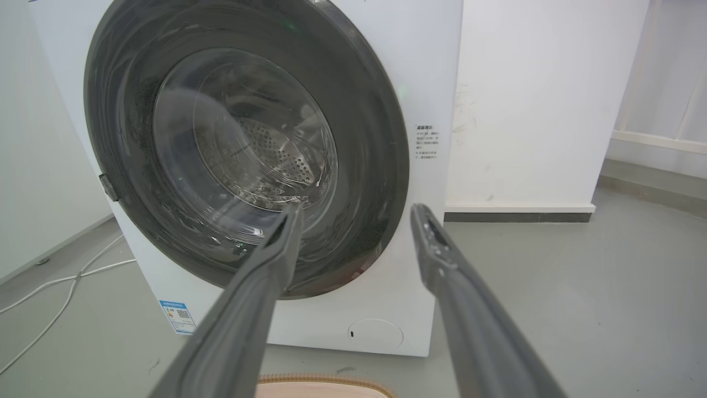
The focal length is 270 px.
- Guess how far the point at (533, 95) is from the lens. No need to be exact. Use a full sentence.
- The point at (533, 95) lies at roughly 81 cm from the camera.
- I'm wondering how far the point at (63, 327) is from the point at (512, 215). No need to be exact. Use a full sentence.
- In the real scene, the point at (512, 215) and the point at (63, 327) are separated by 152 cm, point to point.
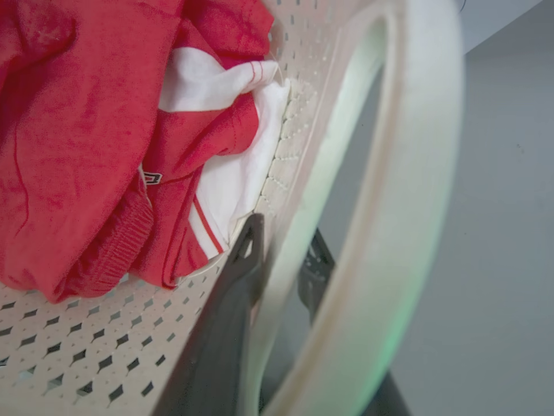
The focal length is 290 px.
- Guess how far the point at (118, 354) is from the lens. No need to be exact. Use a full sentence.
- The point at (118, 354) lies at roughly 17 cm from the camera.
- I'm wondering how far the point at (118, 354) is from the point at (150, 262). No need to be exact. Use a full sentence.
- In the real scene, the point at (150, 262) and the point at (118, 354) are separated by 6 cm, point to point.
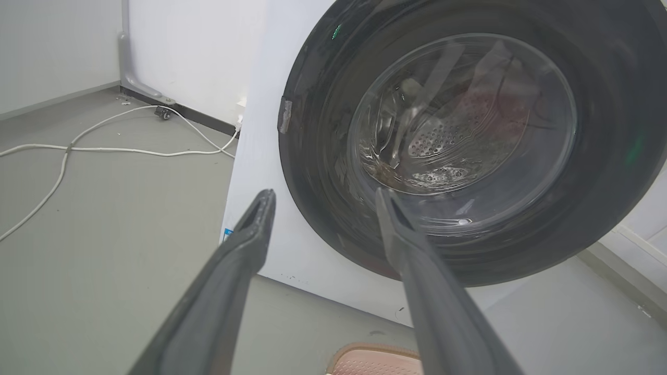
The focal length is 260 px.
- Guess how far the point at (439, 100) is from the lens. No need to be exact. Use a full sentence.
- The point at (439, 100) lies at roughly 39 cm from the camera.
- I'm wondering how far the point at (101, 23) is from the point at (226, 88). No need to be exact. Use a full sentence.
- In the real scene, the point at (226, 88) and the point at (101, 23) are separated by 46 cm, point to point.
